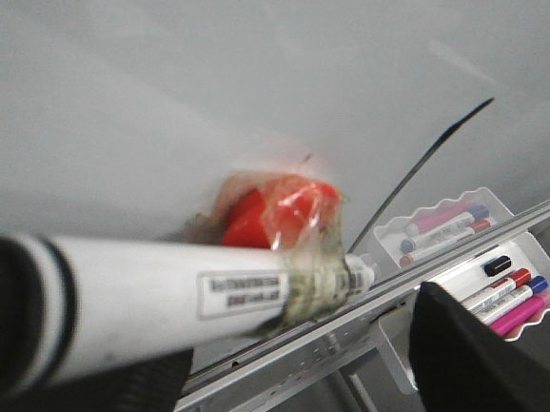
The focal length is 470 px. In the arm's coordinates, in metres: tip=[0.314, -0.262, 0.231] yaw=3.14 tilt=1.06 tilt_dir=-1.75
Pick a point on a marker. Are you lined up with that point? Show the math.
Marker: at (481, 300)
Where the gripper would land if lowered vertically: (303, 310)
Gap right in the picture ≈ 0.294 m
Gap up in the picture ≈ 0.164 m
Picture right, in the arm's axes = (cos(yaw), sin(yaw)) = (cos(3.14), sin(3.14)) = (-1.000, 0.002)
Picture up, in the arm's axes = (-sin(yaw), cos(yaw)) = (-0.002, -1.000)
Move = gap right · picture right + gap up · picture up = 0.294 · (-1.000, 0.002) + 0.164 · (-0.002, -1.000) = (-0.294, -0.163) m
Target = tip + move = (0.314, -0.262) + (-0.294, -0.163) = (0.020, -0.425) m
Distance to move = √((-0.294)² + (-0.163)²) = 0.336 m
Lined up (within 0.02 m)? 0.336 ≥ 0.02, so no
